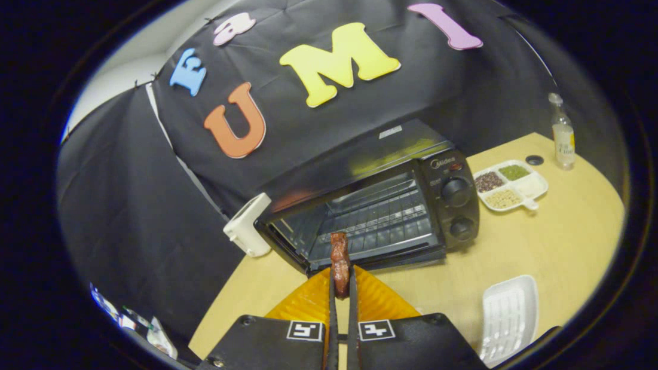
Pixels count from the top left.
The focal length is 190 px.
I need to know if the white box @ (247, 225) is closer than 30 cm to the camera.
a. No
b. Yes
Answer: a
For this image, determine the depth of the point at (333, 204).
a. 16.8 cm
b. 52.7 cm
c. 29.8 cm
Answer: b
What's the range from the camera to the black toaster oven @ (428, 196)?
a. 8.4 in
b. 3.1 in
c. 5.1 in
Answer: a
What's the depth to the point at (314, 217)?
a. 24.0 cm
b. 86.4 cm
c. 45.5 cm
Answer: c
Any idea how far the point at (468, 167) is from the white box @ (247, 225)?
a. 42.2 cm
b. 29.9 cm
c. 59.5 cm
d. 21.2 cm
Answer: c
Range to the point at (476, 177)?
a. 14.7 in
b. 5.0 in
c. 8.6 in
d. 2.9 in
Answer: a
